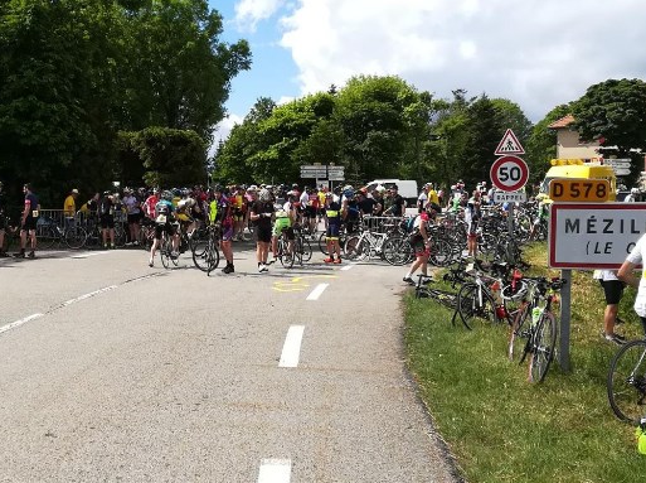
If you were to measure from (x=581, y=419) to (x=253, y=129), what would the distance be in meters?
72.6

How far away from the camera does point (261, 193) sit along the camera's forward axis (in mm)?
20327

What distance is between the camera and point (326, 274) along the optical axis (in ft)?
63.4

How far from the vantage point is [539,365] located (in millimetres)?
8314

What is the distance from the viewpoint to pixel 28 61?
29811mm

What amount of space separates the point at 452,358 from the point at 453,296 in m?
3.15

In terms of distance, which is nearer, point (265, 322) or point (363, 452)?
point (363, 452)

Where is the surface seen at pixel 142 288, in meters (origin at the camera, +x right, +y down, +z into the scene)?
(-3.17, 0.82, 15.24)

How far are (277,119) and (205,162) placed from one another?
26.5m

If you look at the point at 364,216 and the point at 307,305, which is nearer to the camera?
the point at 307,305

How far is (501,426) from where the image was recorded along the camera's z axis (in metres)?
6.64

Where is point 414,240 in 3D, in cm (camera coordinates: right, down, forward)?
(180, -3, 1786)

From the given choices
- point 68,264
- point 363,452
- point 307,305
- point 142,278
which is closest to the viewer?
point 363,452

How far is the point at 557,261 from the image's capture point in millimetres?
8483

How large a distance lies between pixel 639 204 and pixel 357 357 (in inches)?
124

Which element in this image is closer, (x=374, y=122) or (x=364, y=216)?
(x=364, y=216)

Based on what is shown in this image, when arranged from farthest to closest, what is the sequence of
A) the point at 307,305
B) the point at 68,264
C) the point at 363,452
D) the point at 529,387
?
1. the point at 68,264
2. the point at 307,305
3. the point at 529,387
4. the point at 363,452

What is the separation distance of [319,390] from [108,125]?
29708 millimetres

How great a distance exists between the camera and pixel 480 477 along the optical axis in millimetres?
5417

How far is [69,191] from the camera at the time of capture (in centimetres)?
3103

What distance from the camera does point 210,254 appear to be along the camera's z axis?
1873 centimetres

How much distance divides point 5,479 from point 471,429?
130 inches

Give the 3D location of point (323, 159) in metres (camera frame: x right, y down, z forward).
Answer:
(-0.06, -6.40, 68.91)
